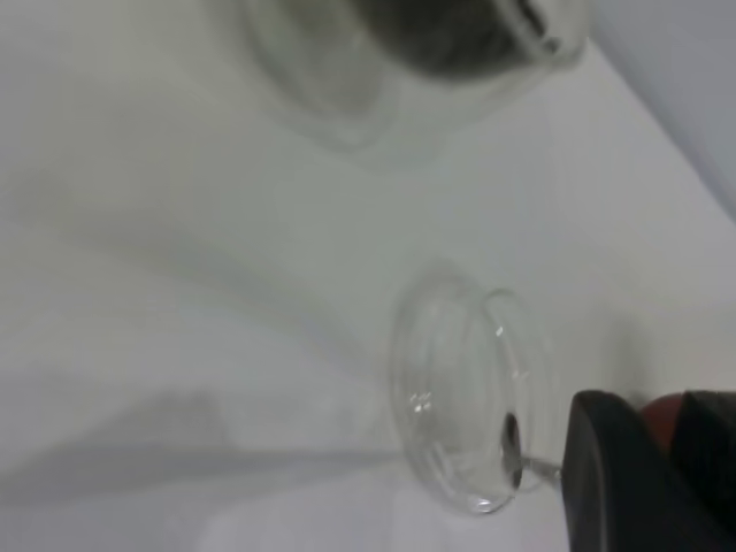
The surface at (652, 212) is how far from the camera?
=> It's roughly 0.524 meters from the lens.
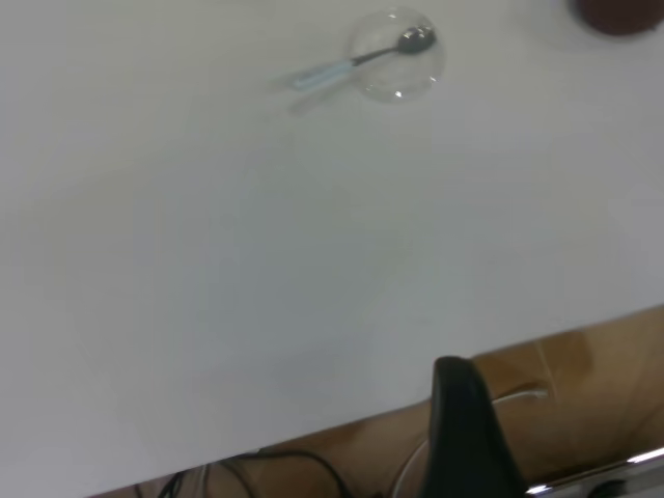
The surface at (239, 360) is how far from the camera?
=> It's roughly 0.503 meters from the lens.
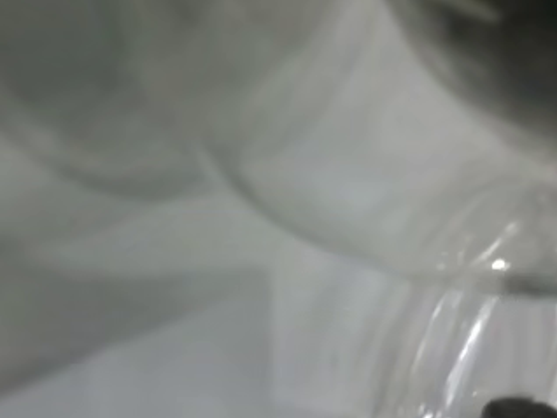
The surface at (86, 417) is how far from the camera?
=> It's roughly 0.120 meters from the lens.
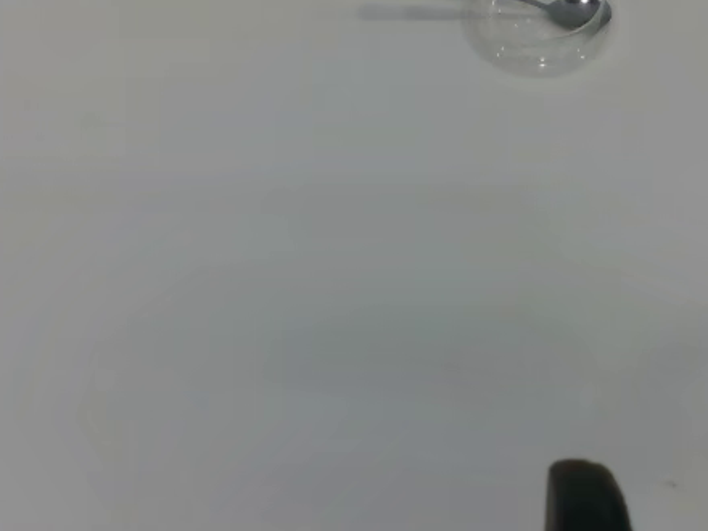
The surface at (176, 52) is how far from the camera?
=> It's roughly 0.595 meters from the lens.
